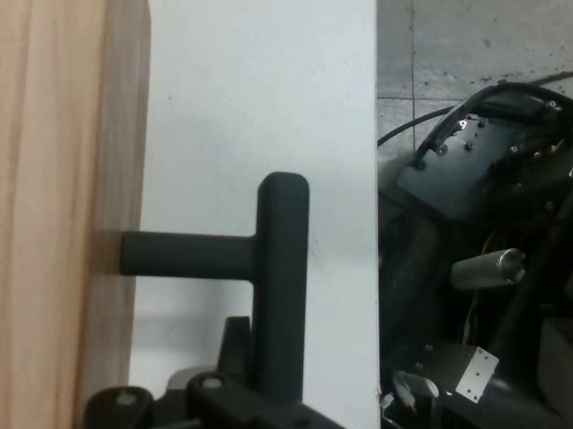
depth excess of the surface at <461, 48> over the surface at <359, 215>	67 cm.
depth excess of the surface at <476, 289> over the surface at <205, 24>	39 cm.
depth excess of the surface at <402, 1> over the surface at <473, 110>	22 cm.
